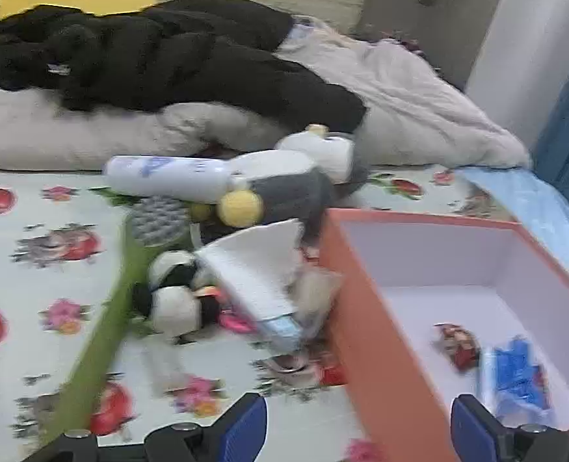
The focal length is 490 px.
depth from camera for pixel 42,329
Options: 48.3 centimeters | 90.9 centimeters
48.3 centimeters

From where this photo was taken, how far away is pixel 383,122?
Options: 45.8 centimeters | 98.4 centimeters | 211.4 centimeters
98.4 centimeters

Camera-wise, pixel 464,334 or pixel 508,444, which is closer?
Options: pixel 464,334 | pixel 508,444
pixel 508,444

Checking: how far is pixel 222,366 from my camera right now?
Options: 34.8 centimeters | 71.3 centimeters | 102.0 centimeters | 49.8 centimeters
49.8 centimeters

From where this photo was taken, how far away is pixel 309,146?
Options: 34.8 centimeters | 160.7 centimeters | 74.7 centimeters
74.7 centimeters

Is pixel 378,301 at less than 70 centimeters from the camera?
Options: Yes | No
Yes

